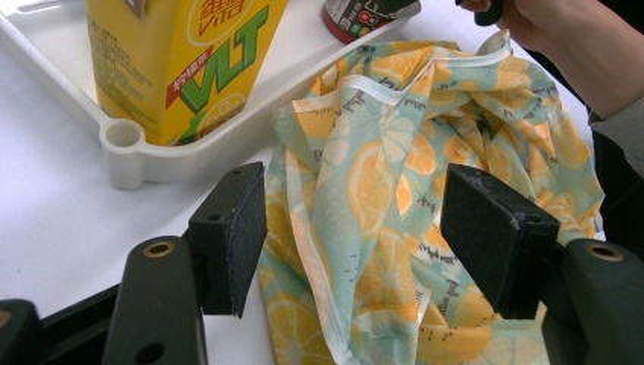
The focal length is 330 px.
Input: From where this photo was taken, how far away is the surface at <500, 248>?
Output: 7.7 cm
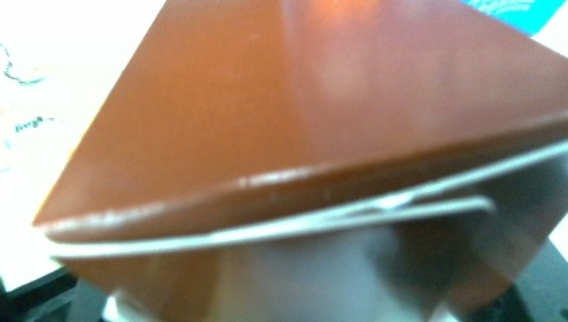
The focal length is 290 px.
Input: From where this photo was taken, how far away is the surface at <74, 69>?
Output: 14.2 cm
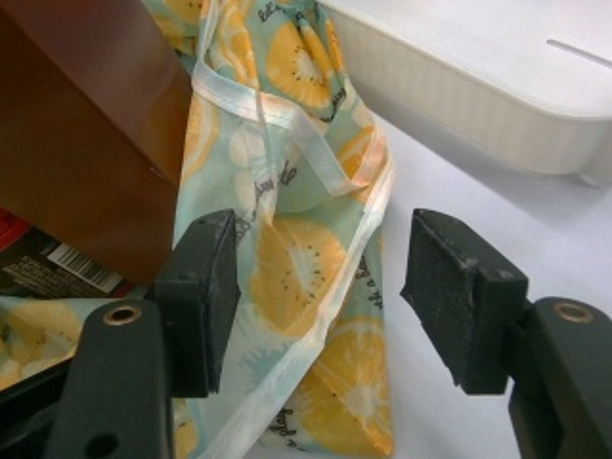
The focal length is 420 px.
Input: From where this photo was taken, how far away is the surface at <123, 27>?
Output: 10.6 cm
